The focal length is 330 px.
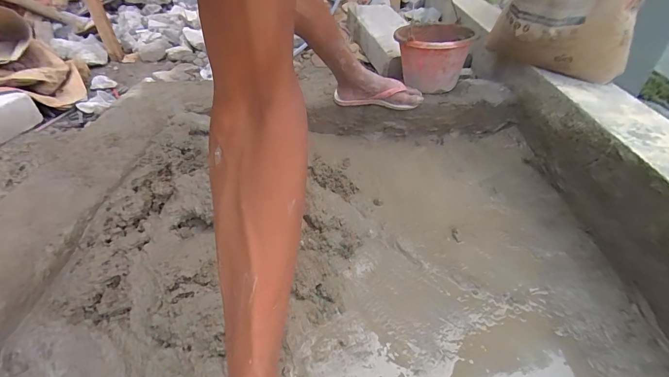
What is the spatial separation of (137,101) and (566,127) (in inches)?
44.78

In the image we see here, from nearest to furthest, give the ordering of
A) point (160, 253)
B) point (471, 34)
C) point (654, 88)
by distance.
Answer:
1. point (160, 253)
2. point (471, 34)
3. point (654, 88)

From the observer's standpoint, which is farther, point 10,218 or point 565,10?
point 565,10

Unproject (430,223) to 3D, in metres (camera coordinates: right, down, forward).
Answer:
(0.216, 0.079, 0.732)

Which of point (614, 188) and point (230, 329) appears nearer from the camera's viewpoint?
point (230, 329)

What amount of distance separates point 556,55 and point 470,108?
8.73 inches

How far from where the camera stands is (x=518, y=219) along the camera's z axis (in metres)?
0.723

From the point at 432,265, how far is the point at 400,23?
105.2 cm

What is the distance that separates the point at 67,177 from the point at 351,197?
2.045ft

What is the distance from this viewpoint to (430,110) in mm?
930

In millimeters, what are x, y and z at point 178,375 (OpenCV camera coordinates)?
(-224, 269, 467)

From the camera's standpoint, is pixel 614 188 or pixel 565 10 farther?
pixel 565 10

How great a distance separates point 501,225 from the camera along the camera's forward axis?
0.725m

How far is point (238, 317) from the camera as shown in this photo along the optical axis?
0.781 ft

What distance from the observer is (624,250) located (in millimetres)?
596

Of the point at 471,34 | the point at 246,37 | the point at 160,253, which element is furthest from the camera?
the point at 471,34

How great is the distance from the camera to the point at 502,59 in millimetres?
959

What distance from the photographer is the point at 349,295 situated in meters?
0.591

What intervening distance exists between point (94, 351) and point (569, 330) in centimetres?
76.2

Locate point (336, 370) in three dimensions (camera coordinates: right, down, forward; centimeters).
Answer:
(0.3, 28.0, 49.9)

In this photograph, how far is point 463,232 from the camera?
0.701 metres

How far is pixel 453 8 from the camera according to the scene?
148.8cm

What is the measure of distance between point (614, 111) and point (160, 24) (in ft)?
5.639
